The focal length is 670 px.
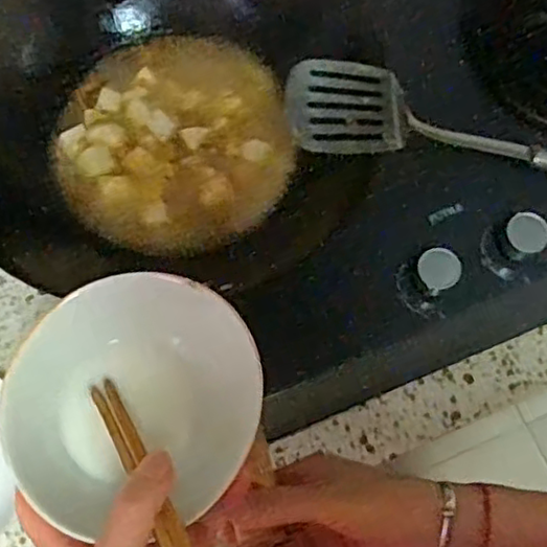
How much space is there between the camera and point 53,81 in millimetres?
604

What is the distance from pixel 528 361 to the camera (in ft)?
2.036

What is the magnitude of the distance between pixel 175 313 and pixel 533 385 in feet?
1.308

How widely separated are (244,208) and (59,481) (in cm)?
30.8

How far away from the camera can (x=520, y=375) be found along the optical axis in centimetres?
61.6

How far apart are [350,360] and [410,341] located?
0.059 m

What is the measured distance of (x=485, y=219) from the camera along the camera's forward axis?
0.657 metres

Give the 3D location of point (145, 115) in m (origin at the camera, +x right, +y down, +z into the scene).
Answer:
(-0.111, -0.134, 0.609)

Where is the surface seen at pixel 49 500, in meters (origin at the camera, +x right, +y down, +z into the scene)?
(-0.108, 0.111, 0.316)

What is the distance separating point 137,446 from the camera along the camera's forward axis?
335mm

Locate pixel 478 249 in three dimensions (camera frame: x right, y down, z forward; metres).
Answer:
(0.199, -0.019, 0.657)

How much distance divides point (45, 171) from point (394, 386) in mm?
360

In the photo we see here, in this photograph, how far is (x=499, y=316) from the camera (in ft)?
2.122

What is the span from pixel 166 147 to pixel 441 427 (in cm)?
34.8

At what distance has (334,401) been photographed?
1.984 ft

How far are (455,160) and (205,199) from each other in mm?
241

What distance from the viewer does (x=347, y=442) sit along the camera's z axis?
59.6 centimetres

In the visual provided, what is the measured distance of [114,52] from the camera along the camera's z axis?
24.75 inches
